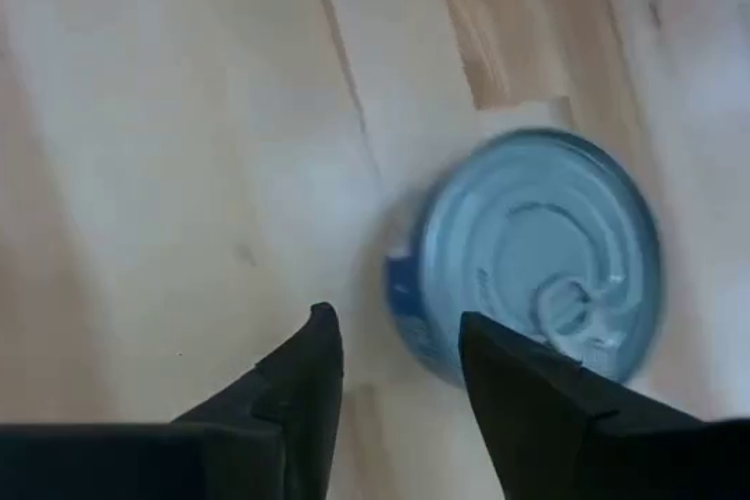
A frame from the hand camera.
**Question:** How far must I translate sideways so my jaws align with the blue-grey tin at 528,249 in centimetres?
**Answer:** 4 centimetres right

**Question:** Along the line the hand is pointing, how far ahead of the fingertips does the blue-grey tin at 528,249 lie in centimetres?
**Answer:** 3 centimetres

